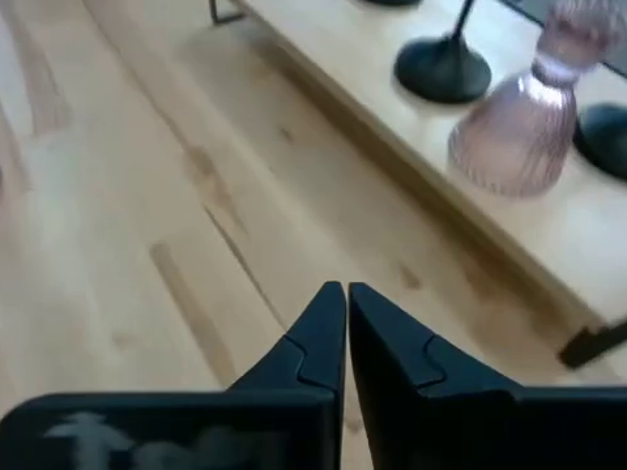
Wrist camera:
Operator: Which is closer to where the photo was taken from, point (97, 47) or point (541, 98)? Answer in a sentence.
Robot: Point (541, 98) sits closer.
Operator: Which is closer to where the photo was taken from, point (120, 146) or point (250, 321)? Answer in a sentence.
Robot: Point (250, 321) sits closer.
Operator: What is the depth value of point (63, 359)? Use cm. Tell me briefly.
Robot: Roughly 22.0 centimeters.
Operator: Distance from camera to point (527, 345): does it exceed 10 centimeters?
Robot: yes
